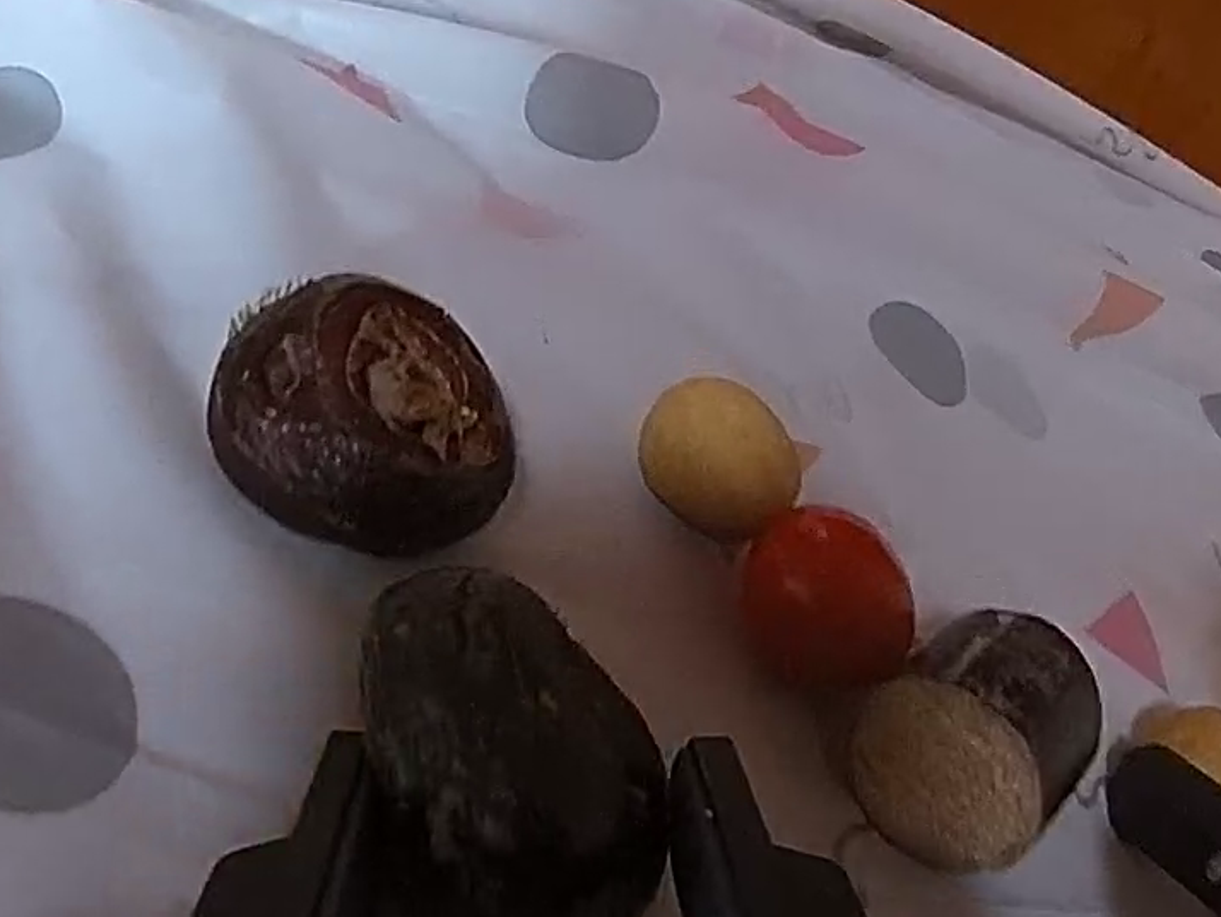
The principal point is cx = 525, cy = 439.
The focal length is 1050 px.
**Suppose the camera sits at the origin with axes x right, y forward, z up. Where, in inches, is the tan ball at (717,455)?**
(1.2, 6.6, 0.2)

